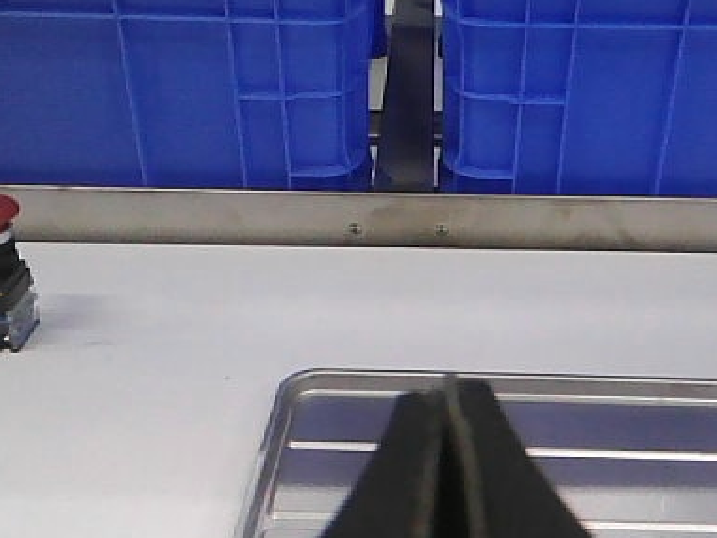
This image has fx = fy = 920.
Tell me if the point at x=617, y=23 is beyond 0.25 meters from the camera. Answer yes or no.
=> yes
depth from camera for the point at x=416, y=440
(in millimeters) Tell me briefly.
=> The point at x=416, y=440 sits 99 millimeters from the camera.
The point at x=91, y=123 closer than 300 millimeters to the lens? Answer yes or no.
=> no
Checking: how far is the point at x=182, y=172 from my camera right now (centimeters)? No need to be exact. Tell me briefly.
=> The point at x=182, y=172 sits 59 centimeters from the camera.
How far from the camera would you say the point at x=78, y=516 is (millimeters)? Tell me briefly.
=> The point at x=78, y=516 sits 388 millimeters from the camera.
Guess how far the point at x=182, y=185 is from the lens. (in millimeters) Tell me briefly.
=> In camera coordinates, the point at x=182, y=185 has a depth of 600 millimeters.
